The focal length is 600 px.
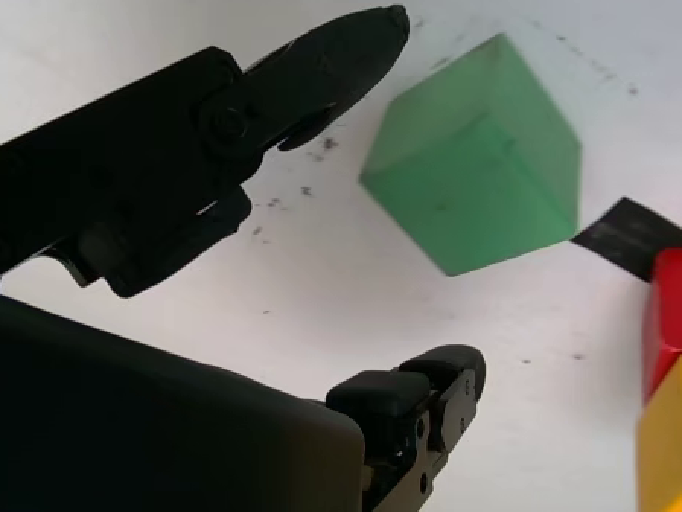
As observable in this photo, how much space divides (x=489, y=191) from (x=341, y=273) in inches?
5.31

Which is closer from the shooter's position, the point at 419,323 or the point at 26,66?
the point at 26,66

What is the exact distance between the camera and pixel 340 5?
0.196m

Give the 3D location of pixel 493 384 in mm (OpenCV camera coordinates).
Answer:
(84, 71, 332)

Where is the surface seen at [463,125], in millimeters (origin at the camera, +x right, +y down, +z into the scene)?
(33, -35, 162)

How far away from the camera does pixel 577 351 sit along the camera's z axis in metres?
0.290

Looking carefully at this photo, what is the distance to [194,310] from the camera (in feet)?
1.184

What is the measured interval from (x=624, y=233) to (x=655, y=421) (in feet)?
0.227

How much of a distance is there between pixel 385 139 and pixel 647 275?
127 millimetres

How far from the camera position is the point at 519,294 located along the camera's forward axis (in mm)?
273

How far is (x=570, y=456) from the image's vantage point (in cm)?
36.5

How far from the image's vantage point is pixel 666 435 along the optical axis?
0.646ft

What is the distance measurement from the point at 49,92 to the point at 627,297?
0.873 feet

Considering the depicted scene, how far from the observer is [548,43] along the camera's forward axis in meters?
0.187

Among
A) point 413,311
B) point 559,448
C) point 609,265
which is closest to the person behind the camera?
point 609,265

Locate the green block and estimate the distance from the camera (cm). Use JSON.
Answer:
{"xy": [474, 174], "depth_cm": 16.9}

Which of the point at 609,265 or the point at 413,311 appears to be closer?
the point at 609,265

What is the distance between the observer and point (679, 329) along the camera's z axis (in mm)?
202
